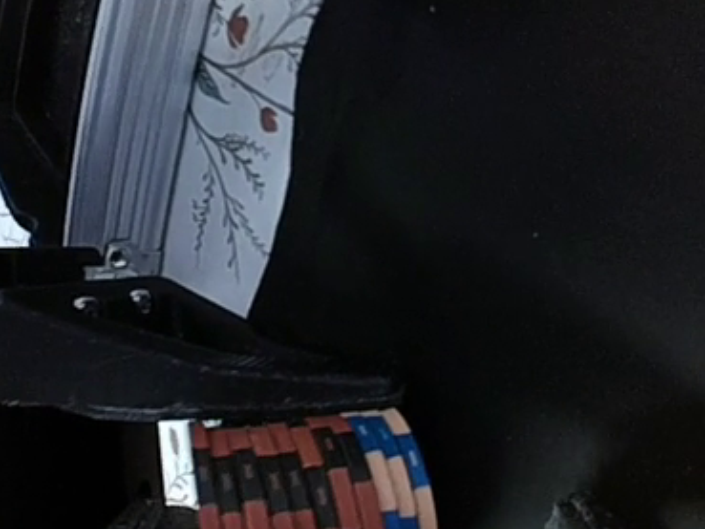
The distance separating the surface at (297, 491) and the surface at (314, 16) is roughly 100 millimeters.
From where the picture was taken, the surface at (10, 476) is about 115 millimeters away.
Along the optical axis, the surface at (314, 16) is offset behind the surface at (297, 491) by 42 millimeters.
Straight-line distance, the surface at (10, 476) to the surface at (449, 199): 102 millimeters.
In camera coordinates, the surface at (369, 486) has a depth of 100 millimeters.
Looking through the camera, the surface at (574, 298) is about 97 millimeters away.
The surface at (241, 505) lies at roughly 97 millimeters from the camera.
